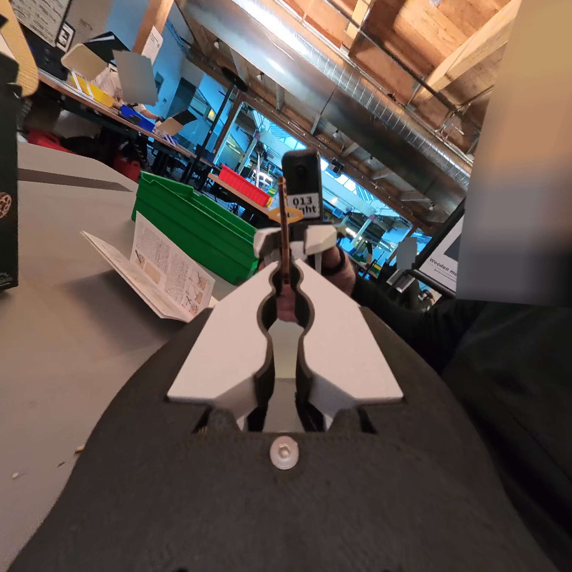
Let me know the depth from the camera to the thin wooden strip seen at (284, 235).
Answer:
From where the picture was taken, the thin wooden strip seen at (284, 235) is about 0.140 metres away.
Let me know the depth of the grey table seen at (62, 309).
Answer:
From where the picture was taken, the grey table seen at (62, 309) is about 0.237 metres away.
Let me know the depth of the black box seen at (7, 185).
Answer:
From where the picture was taken, the black box seen at (7, 185) is about 0.190 metres away.
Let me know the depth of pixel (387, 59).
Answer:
From where the picture was taken, pixel (387, 59) is about 3.346 metres away.
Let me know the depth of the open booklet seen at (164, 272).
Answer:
From where the picture was taken, the open booklet seen at (164, 272) is about 0.336 metres away.
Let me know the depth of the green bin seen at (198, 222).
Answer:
From where the picture was taken, the green bin seen at (198, 222) is about 0.489 metres away.
